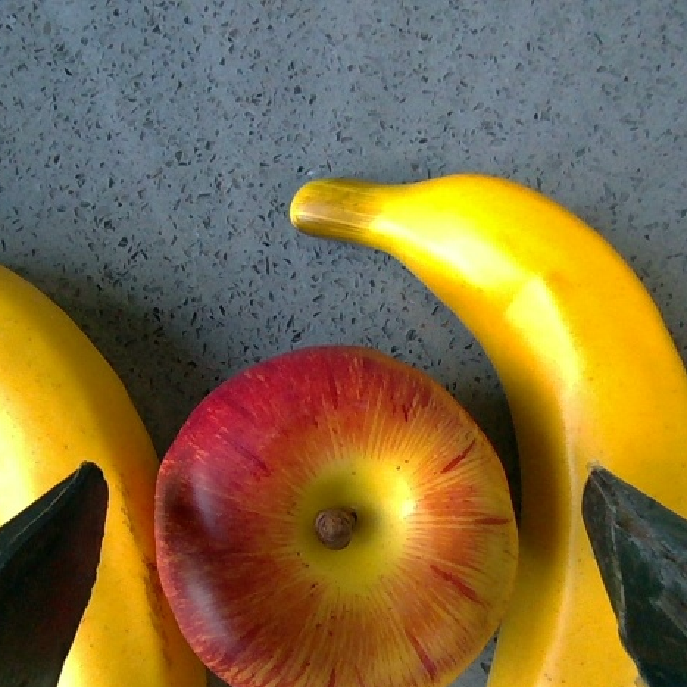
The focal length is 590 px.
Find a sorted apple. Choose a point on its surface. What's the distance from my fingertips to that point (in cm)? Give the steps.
Where the fingertips would meet: pixel (338, 484), depth ≈ 10.2 cm
Sorted apple: pixel (337, 522), depth ≈ 10.2 cm
Ahead = object depth − fingertip depth = 10.2 − 10.2 = 0.0 cm
Right of the fingertips ≈ 0.0 cm
Down from the fingertips ≈ 0.7 cm
Straight-line distance = √(ahead² + right² + down²) = √(0.0² + 0.0² + 0.7²) = 0.7 cm
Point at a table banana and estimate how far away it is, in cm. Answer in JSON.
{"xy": [572, 334], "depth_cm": 13.7}
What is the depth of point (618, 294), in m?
0.137
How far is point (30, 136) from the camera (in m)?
0.176
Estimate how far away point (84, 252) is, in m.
0.171
